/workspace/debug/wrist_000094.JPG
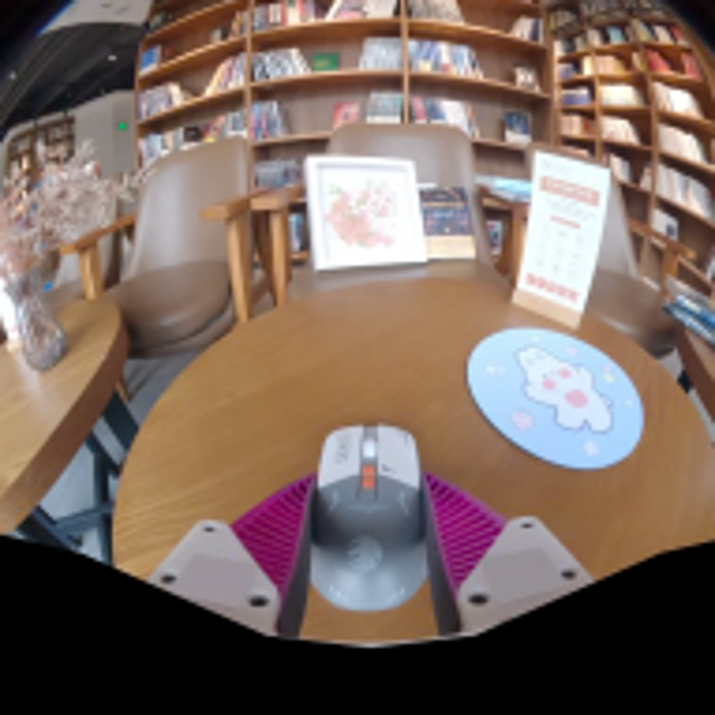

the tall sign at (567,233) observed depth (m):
0.328
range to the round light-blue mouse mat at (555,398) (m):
0.262
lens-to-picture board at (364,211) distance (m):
0.750
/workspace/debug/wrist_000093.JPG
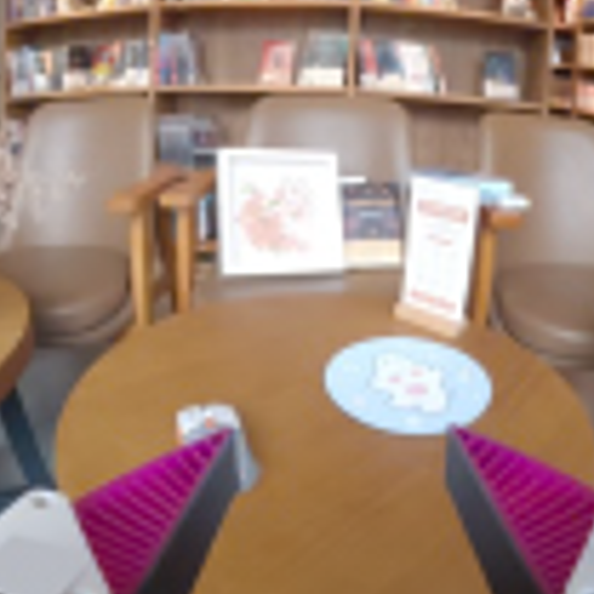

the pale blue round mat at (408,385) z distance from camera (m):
0.576
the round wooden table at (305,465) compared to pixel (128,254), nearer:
round wooden table at (305,465)
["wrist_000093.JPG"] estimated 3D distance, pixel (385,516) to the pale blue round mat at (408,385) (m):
0.206
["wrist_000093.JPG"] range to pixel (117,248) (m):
1.284
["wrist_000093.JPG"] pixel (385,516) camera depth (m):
0.398
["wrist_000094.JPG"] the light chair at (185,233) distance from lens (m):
0.914
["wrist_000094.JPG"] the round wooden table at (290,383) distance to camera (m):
0.298
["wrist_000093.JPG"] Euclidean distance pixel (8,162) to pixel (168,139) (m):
1.604
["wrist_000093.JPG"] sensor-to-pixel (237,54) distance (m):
2.173
